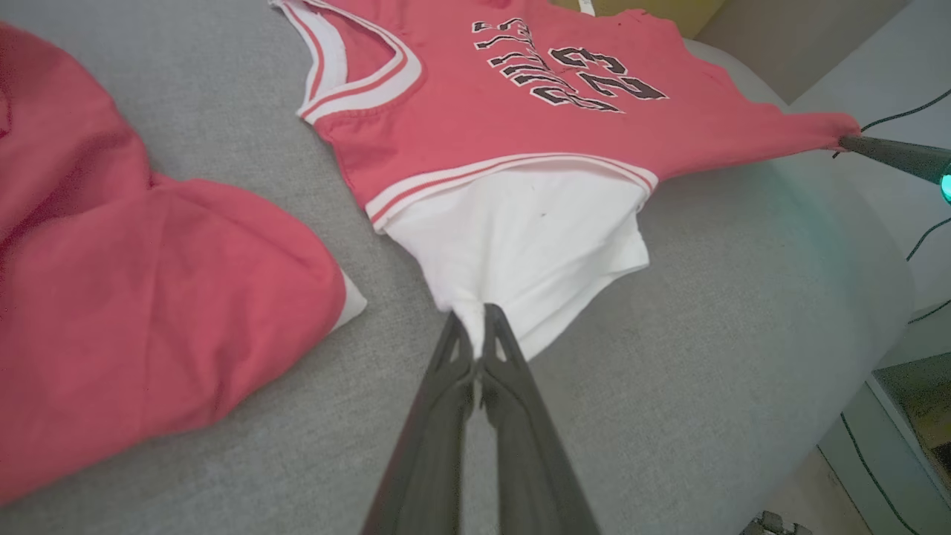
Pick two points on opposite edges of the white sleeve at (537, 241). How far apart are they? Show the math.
True size: about 7.3 cm
Endpoints: (491, 174), (584, 308)
Apparent size = sqrt((584 - 491)^2 + (308 - 174)^2) = 163 px
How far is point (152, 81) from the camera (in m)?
0.18
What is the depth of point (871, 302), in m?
0.37
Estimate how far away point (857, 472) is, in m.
0.73
